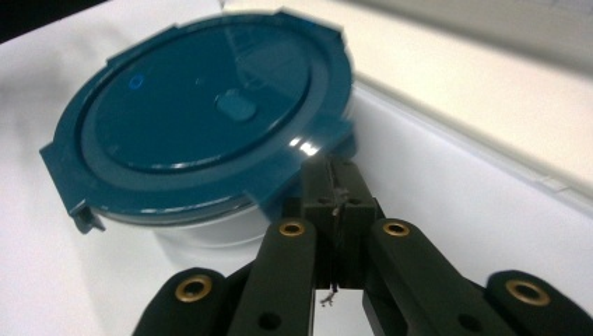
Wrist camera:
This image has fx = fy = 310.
- measured distance the surface at (171, 128) to the surface at (299, 233): 9 cm.
- the surface at (153, 27) distance from viewpoint: 36 cm.
- the surface at (86, 277) or the surface at (221, 88) in front: The surface at (221, 88).
- the surface at (374, 46) depth (from camera): 24 cm.
- closer one (the surface at (299, 233), the surface at (99, 310)): The surface at (299, 233).
- direct distance the surface at (99, 310)–the surface at (221, 88): 13 cm.
